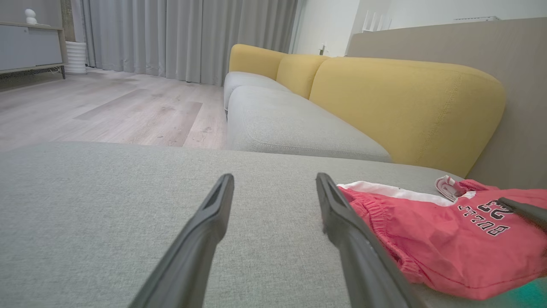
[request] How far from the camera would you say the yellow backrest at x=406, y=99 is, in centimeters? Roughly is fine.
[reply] 78 cm.
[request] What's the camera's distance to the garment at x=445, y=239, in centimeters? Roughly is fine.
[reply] 22 cm.
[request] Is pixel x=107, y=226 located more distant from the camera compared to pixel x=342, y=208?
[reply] Yes.
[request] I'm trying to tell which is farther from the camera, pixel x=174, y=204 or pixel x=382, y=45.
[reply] Pixel x=382, y=45.
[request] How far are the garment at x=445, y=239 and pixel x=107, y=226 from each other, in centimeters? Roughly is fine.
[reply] 35 cm.
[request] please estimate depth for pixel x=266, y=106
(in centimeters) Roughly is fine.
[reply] 92 cm.
